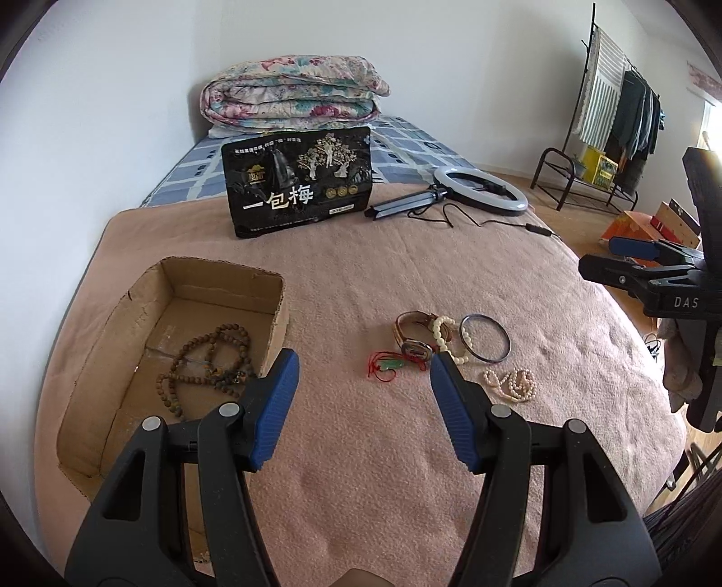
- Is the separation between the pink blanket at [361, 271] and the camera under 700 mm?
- yes
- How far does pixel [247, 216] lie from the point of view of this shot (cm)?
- around 38.0 cm
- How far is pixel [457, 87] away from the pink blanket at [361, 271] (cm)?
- around 164.7 cm
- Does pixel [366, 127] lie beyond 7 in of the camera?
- yes
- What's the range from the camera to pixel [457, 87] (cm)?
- around 133.0 cm
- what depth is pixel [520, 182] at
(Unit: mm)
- around 1767 mm
